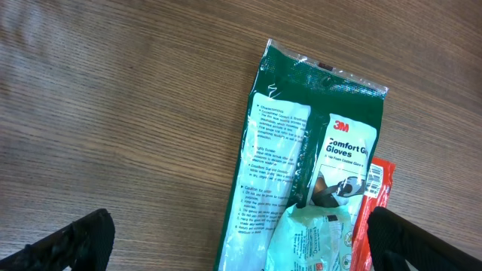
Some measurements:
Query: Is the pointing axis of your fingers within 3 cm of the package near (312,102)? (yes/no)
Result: no
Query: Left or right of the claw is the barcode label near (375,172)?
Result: right
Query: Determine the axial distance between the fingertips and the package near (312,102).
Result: 13.4 cm
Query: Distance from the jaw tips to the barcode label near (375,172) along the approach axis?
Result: 12.8 cm
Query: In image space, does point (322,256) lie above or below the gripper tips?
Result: below
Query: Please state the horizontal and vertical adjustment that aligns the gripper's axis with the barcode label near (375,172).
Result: 13.1 cm to the right, 6.5 cm down
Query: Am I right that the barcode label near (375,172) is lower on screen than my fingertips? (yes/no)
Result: no
